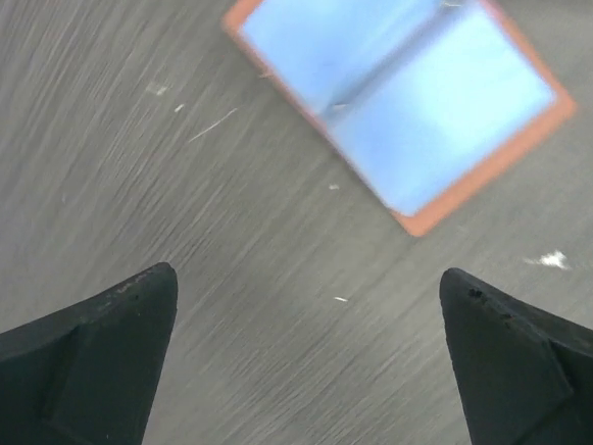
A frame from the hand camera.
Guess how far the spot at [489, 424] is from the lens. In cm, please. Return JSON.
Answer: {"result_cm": 10.5}
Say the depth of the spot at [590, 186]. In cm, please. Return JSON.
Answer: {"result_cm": 21.6}
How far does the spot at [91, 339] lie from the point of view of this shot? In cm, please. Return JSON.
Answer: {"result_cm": 9.4}
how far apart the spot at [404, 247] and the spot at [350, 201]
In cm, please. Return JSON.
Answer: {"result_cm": 4.0}
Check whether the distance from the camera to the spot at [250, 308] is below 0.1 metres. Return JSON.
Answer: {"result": false}
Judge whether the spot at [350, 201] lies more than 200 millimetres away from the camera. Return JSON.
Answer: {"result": true}
